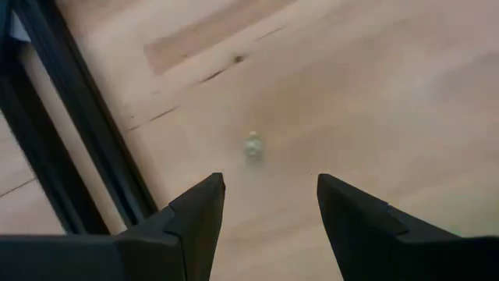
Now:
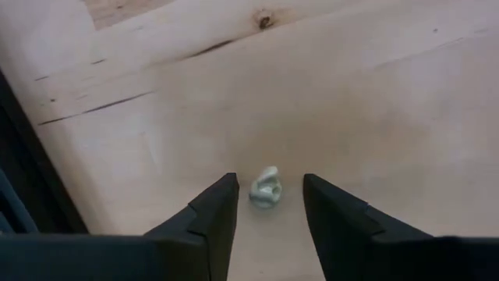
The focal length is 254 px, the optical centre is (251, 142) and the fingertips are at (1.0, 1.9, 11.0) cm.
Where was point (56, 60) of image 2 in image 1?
[134, 95]
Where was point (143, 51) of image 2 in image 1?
[178, 82]
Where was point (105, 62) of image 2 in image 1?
[159, 91]
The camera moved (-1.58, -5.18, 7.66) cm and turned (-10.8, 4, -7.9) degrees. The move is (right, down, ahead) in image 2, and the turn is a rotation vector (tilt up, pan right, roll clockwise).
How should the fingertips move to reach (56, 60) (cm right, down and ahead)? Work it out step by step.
In image 1: (134, 95)
Lens distortion: small
With the camera's turn undone = (134, 95) rotated by (10.8, -4, 7.9) degrees = (115, 21)
Disparity in x = 115 - 56 = 59 px
Pixels from centre = 115 - 251 = -136 px
Depth = (focal length * move right - pixels from centre * move ahead) / disparity = (254 * (-1.58) - (-136) * 7.66) / 59 = (-401.32 - (-1041.76)) / 59 = 640.44 / 59 = 10.9 cm
Right of the camera: about -8.5 cm
Down from the camera: about -3.6 cm
Offset = (right, down, depth) - fingertips = (-8.5, -3.6, 10.9) - (1.0, 1.9, 11.0) = (-9.5, -5.5, -0.1) cm
Would the fingertips close on that exact spot? no
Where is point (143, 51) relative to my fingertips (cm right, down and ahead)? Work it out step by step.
In image 1: (178, 82)
Lens distortion: small
With the camera's turn undone = (178, 82) rotated by (10.8, -4, 7.9) degrees = (166, 14)
Disparity in y = 14 - 51 = -37 px
Pixels from centre = 14 - 142 = -128 px
Depth = (focal length * move down - pixels from centre * move ahead) / disparity = (254 * (-5.18) - (-128) * 7.66) / (-37) = (-1315.72 - (-980.48)) / (-37) = -335.24 / (-37) = 9.1 cm
Right of the camera = (x - centre x) * depth / focal length = (143 - 251) * 9.1 / 254 = -3.9 cm
Down from the camera = (y - centre y) * depth / focal length = (51 - 142) * 9.1 / 254 = -3.3 cm
Offset = (right, down, depth) - fingertips = (-3.9, -3.3, 9.1) - (1.0, 1.9, 11.0) = (-4.9, -5.2, -1.9) cm
Would the fingertips close on that exact spot? no
